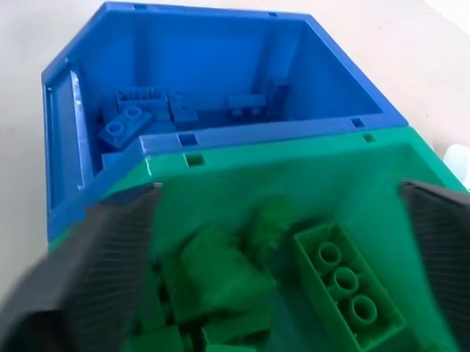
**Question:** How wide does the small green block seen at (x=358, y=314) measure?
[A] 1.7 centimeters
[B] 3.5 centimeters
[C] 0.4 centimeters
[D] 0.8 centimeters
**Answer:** [B]

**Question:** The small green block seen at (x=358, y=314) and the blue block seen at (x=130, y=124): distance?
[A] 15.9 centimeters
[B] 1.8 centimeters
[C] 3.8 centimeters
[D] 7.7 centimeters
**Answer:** [A]

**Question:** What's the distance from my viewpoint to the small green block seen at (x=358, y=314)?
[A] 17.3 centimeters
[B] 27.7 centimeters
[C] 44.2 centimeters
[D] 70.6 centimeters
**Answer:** [A]

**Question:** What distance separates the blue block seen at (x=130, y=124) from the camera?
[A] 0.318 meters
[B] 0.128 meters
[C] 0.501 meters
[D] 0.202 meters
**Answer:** [D]

